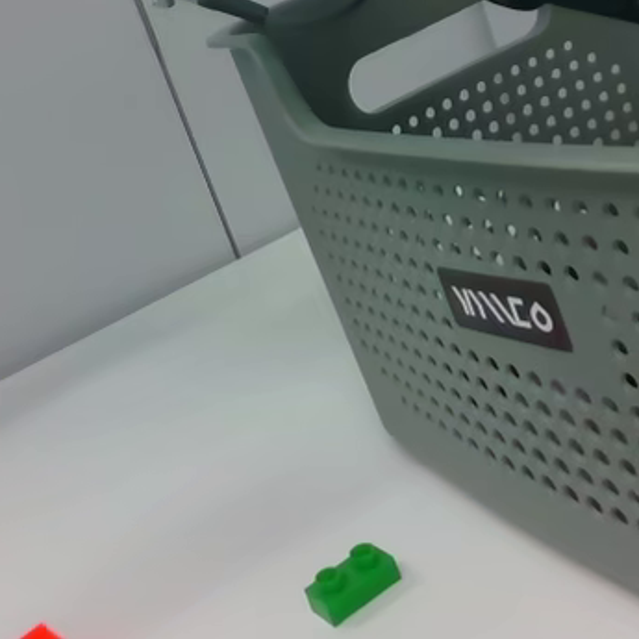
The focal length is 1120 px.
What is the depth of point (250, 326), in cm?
68.8
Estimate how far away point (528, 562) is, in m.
0.39
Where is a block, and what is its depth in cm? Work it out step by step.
Pixel: (349, 586)
Opposite edges: (313, 610), (388, 556)
Size in pixels = sqrt((388 - 313)^2 + (610 - 556)^2) = 92 px
Actual size: about 3.4 cm
Depth = focal length * actual size / size in pixels = 1120 * 3.4 / 92 = 41.4 cm
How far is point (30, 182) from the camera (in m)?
0.77
